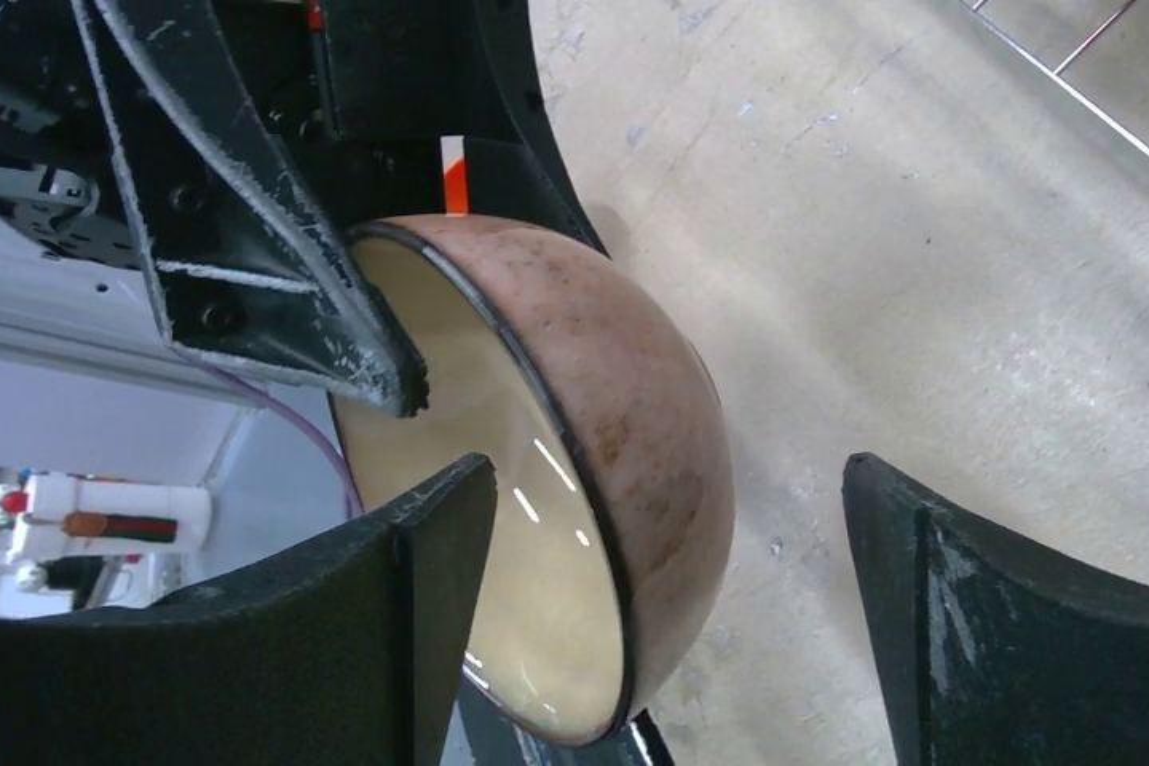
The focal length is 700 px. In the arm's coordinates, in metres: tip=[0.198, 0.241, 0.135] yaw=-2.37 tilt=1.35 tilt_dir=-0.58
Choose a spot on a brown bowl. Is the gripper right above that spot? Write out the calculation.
Brown bowl: pixel (572, 391)
Where the gripper would land: (930, 532)
Error right in the image ~ 0.016 m (measured parallel to the ground, though from here the point appears left of the landing spot)
Error up in the image ~ 0.003 m
Image right, in the arm's axes = (cos(yaw), sin(yaw)) = (cos(-2.37), sin(-2.37)) = (-0.717, -0.697)
Image up, in the arm's axes = (-sin(yaw), cos(yaw)) = (0.697, -0.717)
Move = error right * image right + error up * image up = 0.016 * (-0.717, -0.697) + 0.003 * (0.697, -0.717) = (-0.009, -0.013) m
Target = tip + move = (0.198, 0.241) + (-0.009, -0.013) = (0.189, 0.228) m
Length of the move = sqrt((-0.009)**2 + (-0.013)**2) = 0.016 m
Lined up (within 0.02 m)? 0.016 < 0.02, so yes
